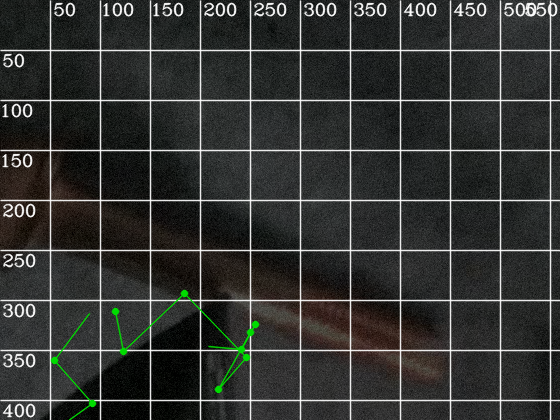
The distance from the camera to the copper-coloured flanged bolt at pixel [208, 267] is 12.4 cm.
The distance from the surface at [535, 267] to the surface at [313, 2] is 5.3 cm.
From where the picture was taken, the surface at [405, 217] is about 13.3 cm away.
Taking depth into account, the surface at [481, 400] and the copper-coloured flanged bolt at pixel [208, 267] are 5.2 cm apart.
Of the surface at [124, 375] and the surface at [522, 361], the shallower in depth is the surface at [124, 375].
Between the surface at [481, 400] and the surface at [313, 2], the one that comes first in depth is the surface at [313, 2].
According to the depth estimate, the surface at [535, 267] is 13.7 cm from the camera.
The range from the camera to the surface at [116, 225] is 11.9 cm.
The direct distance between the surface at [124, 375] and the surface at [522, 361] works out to 6.5 cm.
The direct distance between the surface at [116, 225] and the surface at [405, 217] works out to 4.2 cm.
